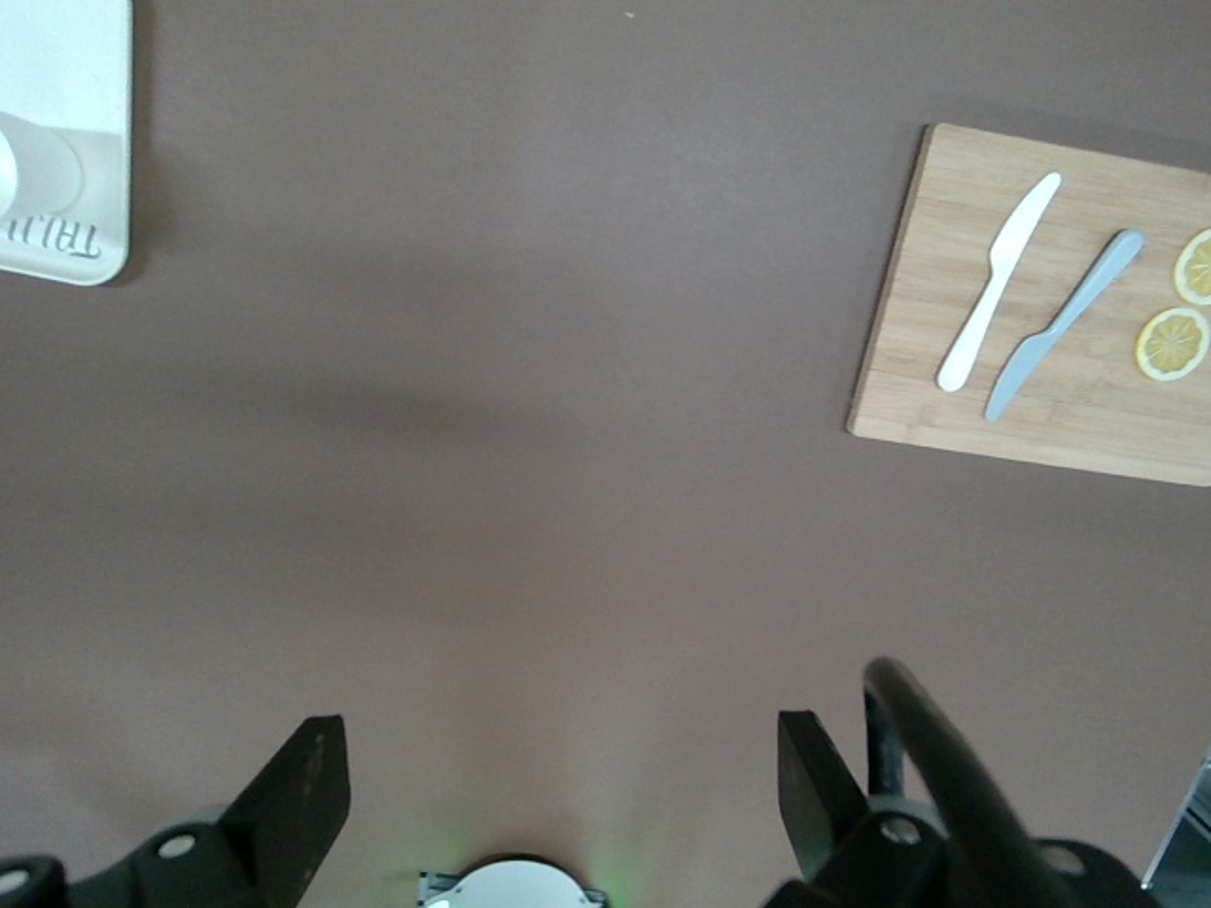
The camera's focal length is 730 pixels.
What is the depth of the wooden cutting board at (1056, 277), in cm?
56.5
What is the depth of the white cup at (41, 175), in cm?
49.0
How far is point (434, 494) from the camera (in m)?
0.603
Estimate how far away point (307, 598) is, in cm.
62.5
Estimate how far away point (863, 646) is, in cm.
67.3
